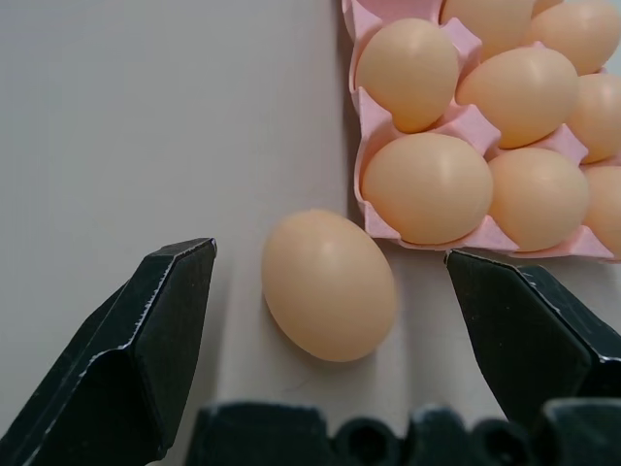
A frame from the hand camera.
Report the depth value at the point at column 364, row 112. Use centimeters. 14.3 cm
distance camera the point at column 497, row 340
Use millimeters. 79 mm
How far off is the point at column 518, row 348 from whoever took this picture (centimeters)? 7.2 cm
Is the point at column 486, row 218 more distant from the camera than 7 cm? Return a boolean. True
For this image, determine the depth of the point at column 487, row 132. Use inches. 5.9 in
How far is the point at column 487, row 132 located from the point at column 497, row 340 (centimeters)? 10.0 cm
